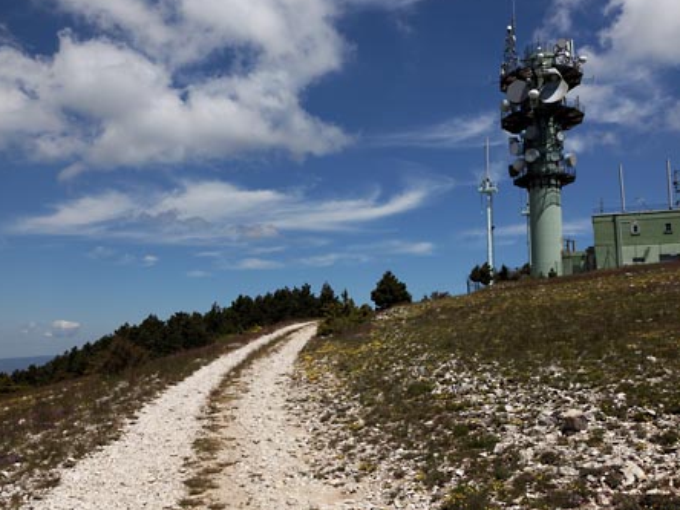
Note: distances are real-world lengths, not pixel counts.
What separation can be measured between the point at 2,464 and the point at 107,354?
59.5 ft

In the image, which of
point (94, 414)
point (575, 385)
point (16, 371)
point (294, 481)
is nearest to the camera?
point (294, 481)

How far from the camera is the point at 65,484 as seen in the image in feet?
43.7

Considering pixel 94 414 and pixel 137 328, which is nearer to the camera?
pixel 94 414

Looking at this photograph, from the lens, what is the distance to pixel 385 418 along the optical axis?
1757 cm

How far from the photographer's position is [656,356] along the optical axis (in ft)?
57.6

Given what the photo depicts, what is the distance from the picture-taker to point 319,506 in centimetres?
1118

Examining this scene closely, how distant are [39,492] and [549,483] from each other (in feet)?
41.1

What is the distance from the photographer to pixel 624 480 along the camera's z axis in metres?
9.85

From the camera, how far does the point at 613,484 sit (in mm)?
9793

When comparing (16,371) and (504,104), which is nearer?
(16,371)

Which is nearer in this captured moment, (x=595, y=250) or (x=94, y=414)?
(x=94, y=414)

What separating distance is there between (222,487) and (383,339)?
23.9 m

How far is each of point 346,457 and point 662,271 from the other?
1638 inches

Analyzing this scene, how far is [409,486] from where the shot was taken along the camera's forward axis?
11.8 metres

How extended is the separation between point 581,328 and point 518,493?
55.2 feet

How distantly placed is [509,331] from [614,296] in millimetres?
11171

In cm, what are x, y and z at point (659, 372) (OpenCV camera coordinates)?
(1053, 389, 1566)

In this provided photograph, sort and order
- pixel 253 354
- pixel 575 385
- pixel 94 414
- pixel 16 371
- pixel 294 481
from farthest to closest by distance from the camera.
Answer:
pixel 16 371
pixel 253 354
pixel 94 414
pixel 575 385
pixel 294 481

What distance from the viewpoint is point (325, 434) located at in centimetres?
1728

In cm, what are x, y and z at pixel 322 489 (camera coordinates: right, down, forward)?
(-42, 587, 1229)

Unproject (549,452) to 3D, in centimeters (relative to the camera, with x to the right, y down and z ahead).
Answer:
(518, 488, 1186)

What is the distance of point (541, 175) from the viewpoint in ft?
204
